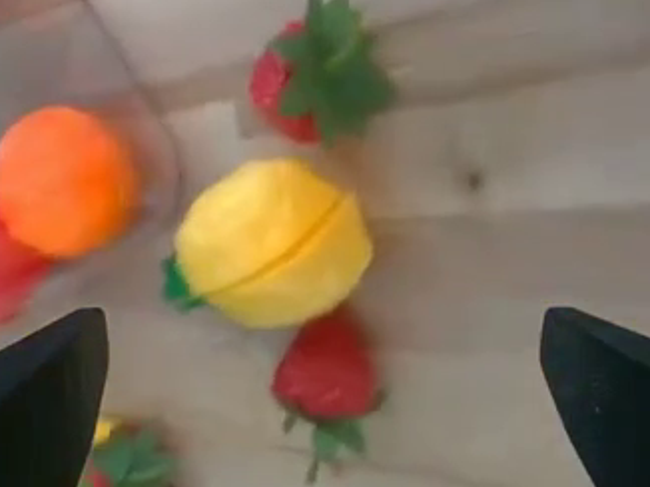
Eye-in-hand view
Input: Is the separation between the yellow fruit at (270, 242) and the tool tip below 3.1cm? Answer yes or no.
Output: No.
